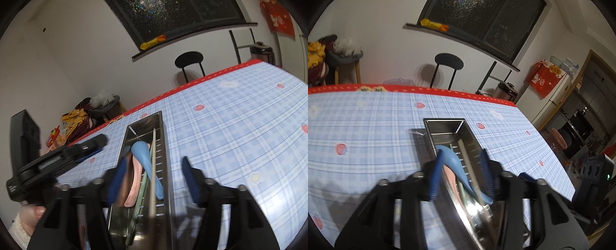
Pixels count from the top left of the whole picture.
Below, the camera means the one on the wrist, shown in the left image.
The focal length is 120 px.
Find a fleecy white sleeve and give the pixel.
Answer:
(19, 231)

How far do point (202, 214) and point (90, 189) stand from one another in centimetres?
13.5

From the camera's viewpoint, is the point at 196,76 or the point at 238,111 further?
the point at 196,76

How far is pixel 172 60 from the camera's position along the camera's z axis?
968 mm

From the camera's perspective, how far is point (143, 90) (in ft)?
3.791

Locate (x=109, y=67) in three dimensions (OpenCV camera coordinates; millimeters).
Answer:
(-432, -602, 1002)

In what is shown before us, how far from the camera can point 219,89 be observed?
11.30 inches

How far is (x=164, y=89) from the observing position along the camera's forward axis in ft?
3.776

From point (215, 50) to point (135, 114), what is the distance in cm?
107.8

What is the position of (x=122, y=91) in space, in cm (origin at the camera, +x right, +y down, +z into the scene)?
(-31.8, -38.3, 115.4)

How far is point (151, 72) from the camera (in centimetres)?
104.6

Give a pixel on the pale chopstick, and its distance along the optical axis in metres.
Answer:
(153, 169), 0.194 metres

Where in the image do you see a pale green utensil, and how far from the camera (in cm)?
(143, 184), 18.8 cm

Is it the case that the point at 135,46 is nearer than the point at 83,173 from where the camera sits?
No

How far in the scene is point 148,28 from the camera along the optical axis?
2.800 feet

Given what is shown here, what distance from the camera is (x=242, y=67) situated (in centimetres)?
30.8

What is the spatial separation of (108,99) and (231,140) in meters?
0.985

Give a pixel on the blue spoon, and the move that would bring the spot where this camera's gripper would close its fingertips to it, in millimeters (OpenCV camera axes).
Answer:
(146, 161), offset (-13, 25, 81)

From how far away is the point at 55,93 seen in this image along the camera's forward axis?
84.0 centimetres

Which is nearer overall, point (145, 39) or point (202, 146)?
point (202, 146)

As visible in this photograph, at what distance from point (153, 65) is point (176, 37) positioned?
1.161ft
